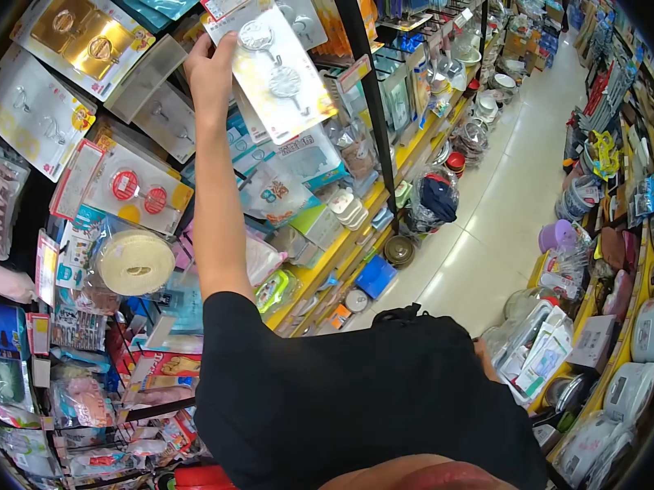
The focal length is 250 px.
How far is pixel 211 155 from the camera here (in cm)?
27.8

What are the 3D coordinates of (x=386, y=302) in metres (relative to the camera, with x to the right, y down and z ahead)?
(0.393, 0.372, 1.581)

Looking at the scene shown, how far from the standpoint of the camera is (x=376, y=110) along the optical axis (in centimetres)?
58.2

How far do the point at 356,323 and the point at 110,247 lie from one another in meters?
1.373

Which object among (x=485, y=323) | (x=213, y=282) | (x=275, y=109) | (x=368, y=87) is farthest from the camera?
(x=485, y=323)

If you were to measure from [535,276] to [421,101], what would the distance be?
1.238m

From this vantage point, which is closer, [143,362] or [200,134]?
[200,134]

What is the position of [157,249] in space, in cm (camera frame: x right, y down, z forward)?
(-27.5, 0.7, 34.2)

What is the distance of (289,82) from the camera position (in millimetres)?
267

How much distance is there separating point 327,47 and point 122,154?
0.497 m

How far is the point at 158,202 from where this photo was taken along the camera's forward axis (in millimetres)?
348

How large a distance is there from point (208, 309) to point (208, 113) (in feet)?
0.837

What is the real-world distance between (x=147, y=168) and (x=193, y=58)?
19.4cm

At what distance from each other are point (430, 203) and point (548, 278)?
886 mm

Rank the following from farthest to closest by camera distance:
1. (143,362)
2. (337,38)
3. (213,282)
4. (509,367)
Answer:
1. (509,367)
2. (337,38)
3. (143,362)
4. (213,282)

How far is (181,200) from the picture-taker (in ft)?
1.322

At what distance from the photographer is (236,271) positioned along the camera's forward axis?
35.1 cm

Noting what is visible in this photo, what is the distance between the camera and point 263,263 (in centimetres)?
67.3

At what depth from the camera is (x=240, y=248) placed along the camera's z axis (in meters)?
0.357

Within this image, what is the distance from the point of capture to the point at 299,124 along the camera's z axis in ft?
0.980

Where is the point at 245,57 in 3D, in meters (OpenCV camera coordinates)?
(-0.098, -0.231, 0.232)

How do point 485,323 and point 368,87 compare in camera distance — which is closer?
point 368,87

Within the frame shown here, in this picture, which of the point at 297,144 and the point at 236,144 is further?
the point at 297,144
